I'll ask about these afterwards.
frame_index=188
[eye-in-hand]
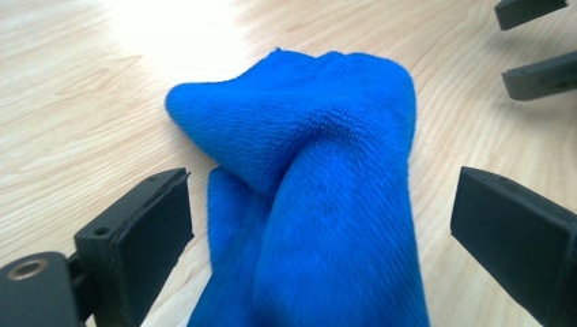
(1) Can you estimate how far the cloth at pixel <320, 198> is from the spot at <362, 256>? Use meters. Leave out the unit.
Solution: 0.02
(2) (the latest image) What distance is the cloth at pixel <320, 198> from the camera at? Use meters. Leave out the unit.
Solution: 0.09
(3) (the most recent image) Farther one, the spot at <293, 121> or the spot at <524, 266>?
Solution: spot at <293, 121>
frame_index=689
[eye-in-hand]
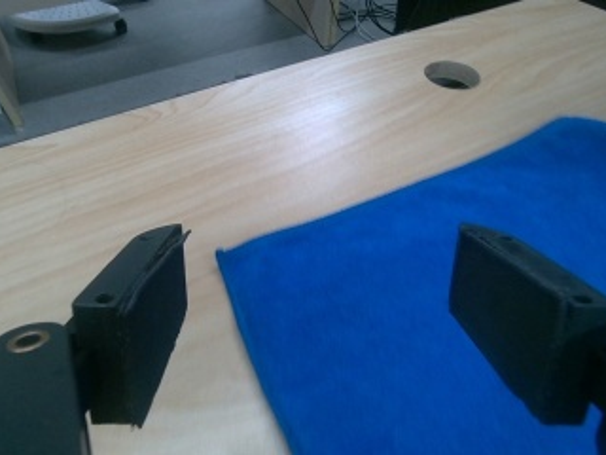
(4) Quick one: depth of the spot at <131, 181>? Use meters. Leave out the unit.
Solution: 0.27
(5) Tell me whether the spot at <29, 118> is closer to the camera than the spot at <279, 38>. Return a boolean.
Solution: true
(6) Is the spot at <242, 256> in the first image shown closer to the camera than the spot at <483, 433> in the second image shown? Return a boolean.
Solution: true
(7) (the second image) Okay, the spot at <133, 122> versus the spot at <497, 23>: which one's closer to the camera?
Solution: spot at <133, 122>
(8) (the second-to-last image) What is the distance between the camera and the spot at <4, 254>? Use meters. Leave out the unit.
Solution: 0.13
